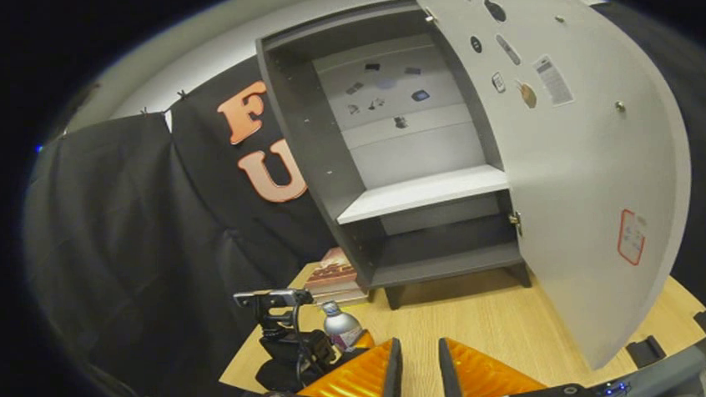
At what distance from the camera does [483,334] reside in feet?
1.467

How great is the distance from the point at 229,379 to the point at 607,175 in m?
1.001

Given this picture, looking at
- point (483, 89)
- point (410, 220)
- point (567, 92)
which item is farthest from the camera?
point (410, 220)

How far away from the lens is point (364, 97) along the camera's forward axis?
0.884 meters

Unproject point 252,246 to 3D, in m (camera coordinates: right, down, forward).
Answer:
(-0.505, 0.244, 1.233)

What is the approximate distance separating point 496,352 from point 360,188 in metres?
0.700

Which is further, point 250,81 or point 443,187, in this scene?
point 250,81

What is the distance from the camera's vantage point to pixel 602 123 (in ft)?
0.450

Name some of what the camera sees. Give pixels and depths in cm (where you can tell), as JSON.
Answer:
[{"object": "door", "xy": [586, 183], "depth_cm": 19.4}, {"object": "bottle", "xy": [340, 325]}]

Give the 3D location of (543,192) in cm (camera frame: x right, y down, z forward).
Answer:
(27.2, -2.1, 31.6)

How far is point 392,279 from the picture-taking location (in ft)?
2.168

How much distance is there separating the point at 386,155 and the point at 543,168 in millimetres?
666

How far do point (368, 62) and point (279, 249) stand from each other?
98.8cm

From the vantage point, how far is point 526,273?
0.535 m

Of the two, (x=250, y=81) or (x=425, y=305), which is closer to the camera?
(x=425, y=305)

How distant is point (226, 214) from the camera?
3.916 ft

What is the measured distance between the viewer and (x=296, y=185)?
111.8 centimetres

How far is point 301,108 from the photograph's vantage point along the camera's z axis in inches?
25.26
